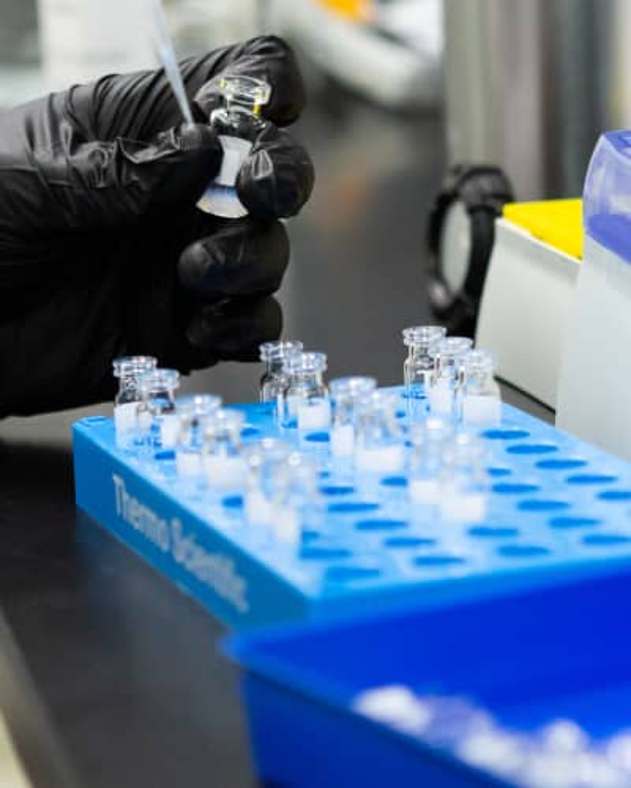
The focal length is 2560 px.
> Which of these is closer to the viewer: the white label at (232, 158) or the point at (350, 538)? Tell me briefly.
the point at (350, 538)
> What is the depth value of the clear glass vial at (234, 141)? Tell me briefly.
0.565 m.
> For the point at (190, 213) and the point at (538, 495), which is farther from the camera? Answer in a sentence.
The point at (190, 213) is further away.
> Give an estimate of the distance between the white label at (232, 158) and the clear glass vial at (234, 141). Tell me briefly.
About 0.004 m, straight-line.
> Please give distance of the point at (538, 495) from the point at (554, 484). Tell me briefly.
Looks like 0.009 m.
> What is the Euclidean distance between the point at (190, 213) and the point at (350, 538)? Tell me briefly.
Somewhere around 0.150 m.
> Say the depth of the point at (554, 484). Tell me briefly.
0.498 m.
